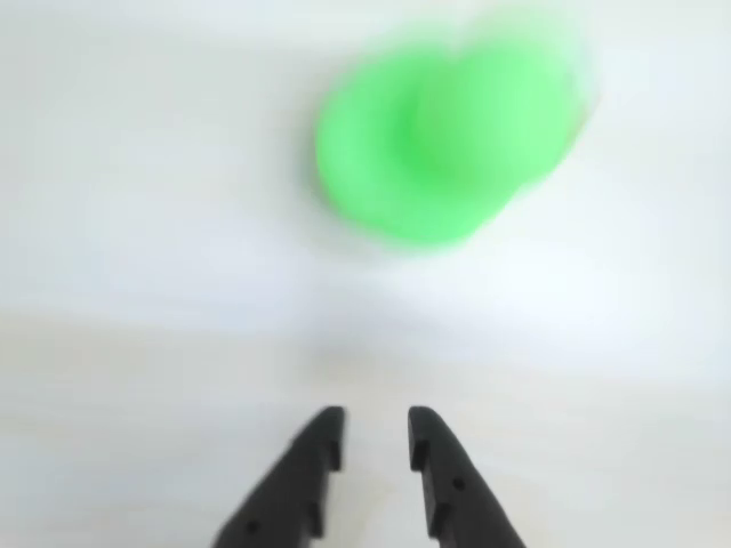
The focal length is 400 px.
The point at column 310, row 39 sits 16.8 cm from the camera.
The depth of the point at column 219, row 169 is 15.9 cm.
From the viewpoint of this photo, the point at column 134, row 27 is 16.5 cm away.
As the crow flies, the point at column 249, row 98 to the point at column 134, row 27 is 5.8 cm.
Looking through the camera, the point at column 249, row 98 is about 16.3 cm away.
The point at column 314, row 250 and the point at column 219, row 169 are 5.0 cm apart.
